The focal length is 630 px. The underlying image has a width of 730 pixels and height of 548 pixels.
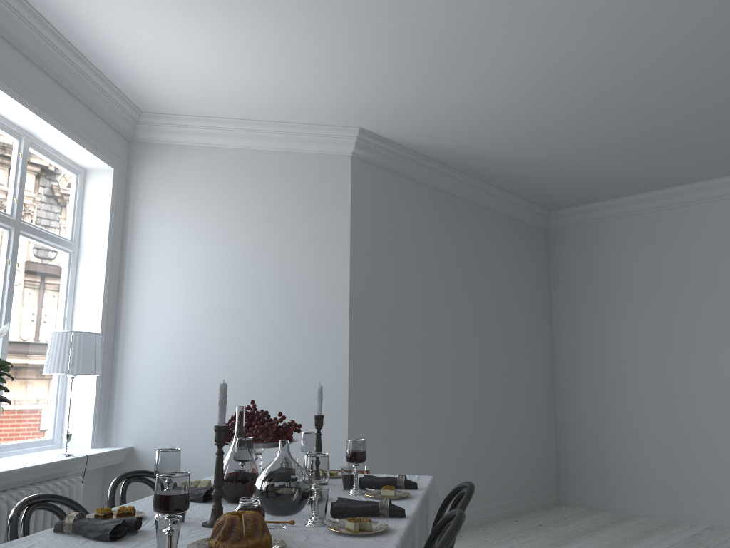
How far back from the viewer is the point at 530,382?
6963 mm

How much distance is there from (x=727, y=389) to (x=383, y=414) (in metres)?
3.50

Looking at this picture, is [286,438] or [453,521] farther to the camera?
[286,438]

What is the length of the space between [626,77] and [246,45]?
254 centimetres

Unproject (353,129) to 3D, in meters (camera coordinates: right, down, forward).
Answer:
(-0.09, -1.17, 5.13)

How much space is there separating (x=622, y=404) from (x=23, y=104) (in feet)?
20.2

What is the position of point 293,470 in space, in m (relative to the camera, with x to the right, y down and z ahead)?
(-0.24, 0.65, 2.09)

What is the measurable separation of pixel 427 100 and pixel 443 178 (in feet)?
4.87

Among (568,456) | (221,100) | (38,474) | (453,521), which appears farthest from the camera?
(568,456)

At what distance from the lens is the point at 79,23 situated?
3.70 meters

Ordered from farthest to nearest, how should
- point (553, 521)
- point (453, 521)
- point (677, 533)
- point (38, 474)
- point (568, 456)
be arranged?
point (568, 456) → point (553, 521) → point (677, 533) → point (38, 474) → point (453, 521)

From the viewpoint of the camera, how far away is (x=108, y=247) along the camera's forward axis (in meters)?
4.65

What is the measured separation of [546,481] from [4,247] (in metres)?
5.76

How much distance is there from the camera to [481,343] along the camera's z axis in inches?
249

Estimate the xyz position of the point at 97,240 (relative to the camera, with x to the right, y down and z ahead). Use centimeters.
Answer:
(-197, -25, 466)

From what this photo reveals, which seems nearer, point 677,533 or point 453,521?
point 453,521

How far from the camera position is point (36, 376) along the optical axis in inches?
166

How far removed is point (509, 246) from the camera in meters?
6.97

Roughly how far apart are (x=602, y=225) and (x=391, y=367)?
134 inches

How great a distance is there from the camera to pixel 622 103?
15.3ft

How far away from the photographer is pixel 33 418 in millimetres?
4176

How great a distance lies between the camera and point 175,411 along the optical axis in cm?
467
